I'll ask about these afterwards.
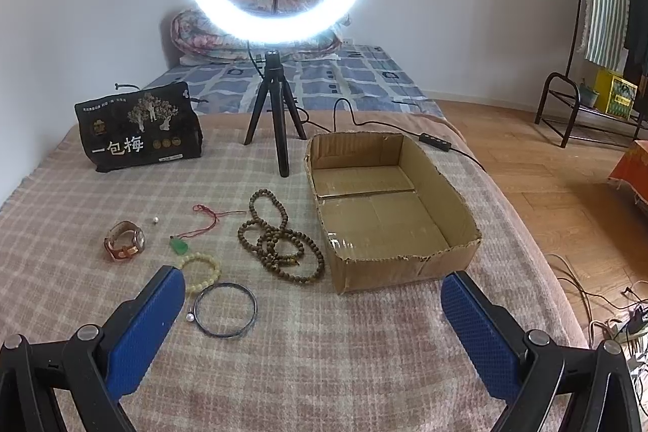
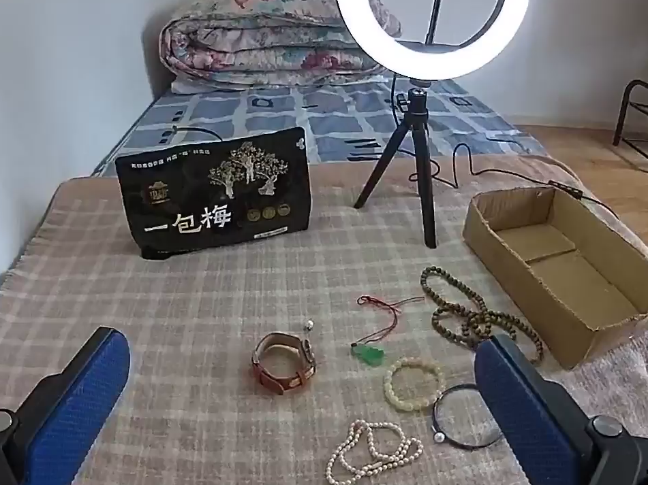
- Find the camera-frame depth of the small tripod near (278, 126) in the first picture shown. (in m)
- 0.503 m
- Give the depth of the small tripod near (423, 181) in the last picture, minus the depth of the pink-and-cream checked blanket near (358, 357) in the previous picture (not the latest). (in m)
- 0.278 m
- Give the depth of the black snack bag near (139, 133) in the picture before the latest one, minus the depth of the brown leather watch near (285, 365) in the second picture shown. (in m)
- 0.120 m
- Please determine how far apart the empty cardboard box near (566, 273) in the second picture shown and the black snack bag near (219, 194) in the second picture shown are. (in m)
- 0.457 m
